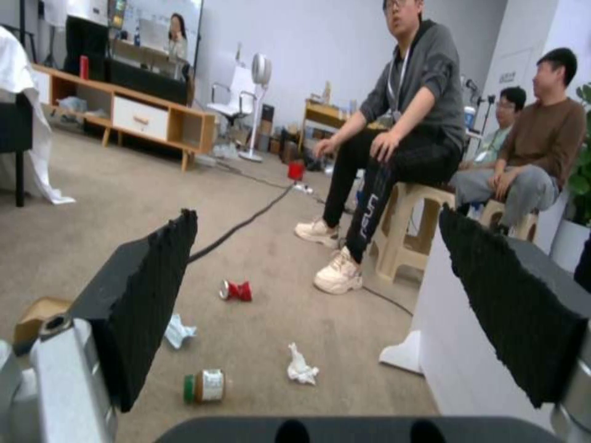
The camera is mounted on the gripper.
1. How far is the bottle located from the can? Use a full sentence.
The bottle and the can sit about 41.3 cm from each other.
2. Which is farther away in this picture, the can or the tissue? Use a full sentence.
Between the tissue and the can, the one that lies farther from the camera is the can.
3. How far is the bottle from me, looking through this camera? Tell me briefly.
The bottle lies at roughly 67.0 cm from the camera.
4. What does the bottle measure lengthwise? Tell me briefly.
The longest visible dimension of the bottle is 9.4 cm.
